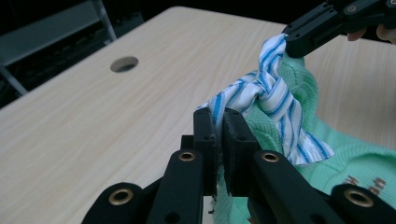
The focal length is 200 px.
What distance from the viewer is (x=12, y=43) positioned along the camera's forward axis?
1.25 metres

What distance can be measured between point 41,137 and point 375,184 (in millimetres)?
371

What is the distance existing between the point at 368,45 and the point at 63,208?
48.5 cm

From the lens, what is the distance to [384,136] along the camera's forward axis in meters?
0.22

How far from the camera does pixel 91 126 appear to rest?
26.3cm

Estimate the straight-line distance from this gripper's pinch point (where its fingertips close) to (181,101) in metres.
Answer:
0.17

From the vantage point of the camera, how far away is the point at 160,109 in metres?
0.27

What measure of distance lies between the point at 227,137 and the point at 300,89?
10.8 centimetres

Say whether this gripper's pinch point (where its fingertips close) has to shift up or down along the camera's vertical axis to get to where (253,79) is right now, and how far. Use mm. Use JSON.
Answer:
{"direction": "up", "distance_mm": 27}

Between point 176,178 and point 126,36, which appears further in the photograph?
point 126,36

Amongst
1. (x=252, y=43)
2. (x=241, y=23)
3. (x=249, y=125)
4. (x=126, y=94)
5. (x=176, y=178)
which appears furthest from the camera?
(x=241, y=23)

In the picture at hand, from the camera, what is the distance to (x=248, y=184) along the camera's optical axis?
0.08m

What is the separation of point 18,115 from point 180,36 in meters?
0.29

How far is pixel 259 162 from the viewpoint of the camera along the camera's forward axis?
6.7 cm

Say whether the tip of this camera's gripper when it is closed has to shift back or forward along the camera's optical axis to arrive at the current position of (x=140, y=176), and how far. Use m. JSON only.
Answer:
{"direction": "forward", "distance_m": 0.097}

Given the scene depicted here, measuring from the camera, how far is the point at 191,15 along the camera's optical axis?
47.1cm

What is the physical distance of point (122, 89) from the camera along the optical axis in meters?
0.31

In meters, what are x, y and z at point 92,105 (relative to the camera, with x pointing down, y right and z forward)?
(-0.009, -0.151, 0.290)

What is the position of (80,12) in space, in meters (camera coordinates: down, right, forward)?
(-0.717, -0.844, 1.446)

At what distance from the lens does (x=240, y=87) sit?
0.368ft

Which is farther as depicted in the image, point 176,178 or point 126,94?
point 126,94

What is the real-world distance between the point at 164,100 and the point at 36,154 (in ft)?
0.55

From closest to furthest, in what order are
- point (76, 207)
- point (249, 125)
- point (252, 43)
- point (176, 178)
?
point (176, 178) < point (249, 125) < point (76, 207) < point (252, 43)

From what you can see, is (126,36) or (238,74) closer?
(238,74)

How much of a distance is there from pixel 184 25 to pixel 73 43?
1.84 meters

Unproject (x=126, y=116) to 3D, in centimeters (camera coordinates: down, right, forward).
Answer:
(0.7, -9.5, 26.9)

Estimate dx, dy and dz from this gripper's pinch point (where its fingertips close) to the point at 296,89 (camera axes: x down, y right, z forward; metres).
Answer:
(-0.025, 0.070, 0.049)
